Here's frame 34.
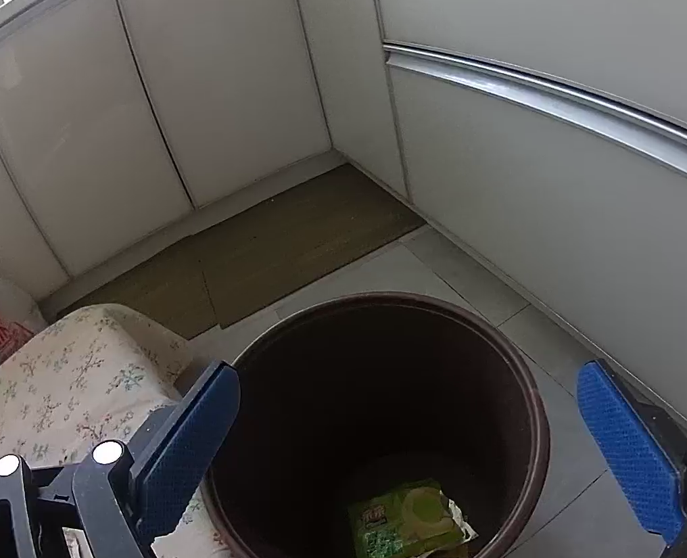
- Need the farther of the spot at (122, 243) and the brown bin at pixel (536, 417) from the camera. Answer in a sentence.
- The spot at (122, 243) is further.
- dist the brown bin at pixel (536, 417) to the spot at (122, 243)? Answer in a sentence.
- They're about 40.9 in apart.
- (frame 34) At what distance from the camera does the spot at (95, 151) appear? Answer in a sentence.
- It's 32.5 in away.
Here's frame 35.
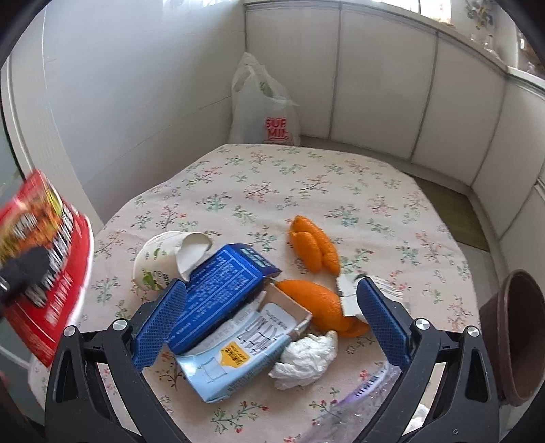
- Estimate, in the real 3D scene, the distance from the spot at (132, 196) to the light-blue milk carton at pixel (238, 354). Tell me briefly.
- ~19.7 in
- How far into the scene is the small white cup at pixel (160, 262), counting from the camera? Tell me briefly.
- Depth: 6.8 in.
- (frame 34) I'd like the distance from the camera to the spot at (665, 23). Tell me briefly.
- 7.8 in from the camera.
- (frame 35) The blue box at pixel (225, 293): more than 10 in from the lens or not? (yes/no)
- No.
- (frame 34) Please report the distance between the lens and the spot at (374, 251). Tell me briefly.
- Roughly 34.3 in from the viewpoint.
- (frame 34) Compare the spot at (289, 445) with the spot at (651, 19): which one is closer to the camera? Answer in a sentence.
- Pretty sure it's the spot at (651, 19).
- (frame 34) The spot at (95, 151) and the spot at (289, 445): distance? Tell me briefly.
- Roughly 32.3 in.
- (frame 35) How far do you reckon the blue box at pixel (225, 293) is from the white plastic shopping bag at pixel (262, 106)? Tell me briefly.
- roughly 28.1 in
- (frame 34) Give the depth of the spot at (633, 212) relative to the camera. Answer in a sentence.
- I'd say 12.8 in.
